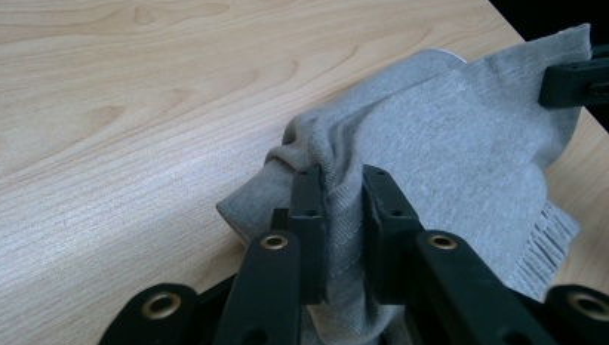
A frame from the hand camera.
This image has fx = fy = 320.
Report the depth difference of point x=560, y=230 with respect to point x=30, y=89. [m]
0.047
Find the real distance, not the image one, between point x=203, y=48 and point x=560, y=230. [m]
0.250
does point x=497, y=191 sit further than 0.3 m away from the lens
no
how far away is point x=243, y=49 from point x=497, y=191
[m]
0.172
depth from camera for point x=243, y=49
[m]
0.213
